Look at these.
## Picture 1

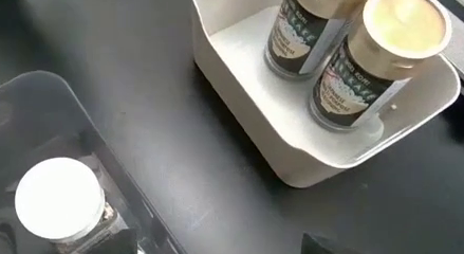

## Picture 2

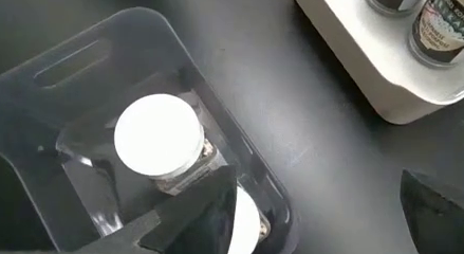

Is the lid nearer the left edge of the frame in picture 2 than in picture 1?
no

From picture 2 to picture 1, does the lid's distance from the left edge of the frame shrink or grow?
shrink

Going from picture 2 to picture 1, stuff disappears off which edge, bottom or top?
bottom

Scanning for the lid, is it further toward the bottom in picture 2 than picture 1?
no

